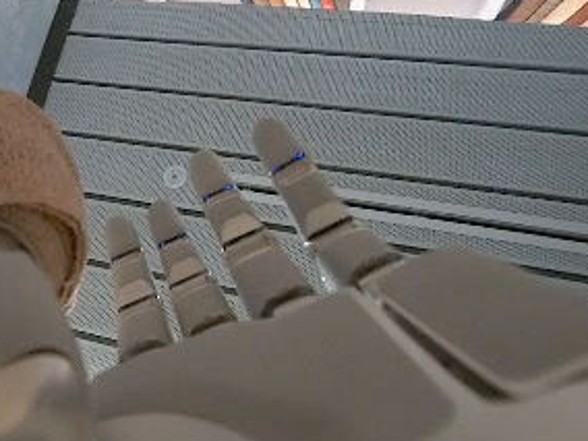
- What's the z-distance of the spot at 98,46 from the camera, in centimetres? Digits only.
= 158.7
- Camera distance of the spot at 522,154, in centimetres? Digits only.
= 158.0
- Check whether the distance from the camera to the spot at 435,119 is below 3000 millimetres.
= Yes.
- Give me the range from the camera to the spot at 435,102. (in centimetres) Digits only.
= 162.6
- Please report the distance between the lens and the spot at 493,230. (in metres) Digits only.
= 1.484
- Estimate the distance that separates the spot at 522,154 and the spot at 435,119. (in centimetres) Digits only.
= 23.7
